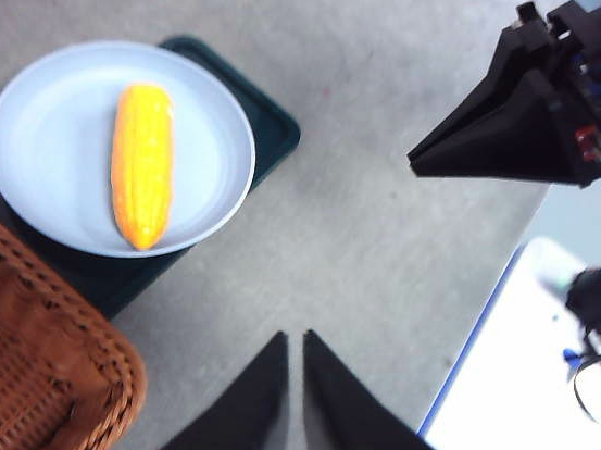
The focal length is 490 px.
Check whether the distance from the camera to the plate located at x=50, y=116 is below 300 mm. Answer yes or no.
no
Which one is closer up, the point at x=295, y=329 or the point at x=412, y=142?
It looks like the point at x=295, y=329 is nearer.
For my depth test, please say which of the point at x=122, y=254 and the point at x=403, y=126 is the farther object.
The point at x=403, y=126 lies farther out.
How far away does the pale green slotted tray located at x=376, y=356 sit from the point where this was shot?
I'd need a view that shows the pale green slotted tray, and this one doesn't.
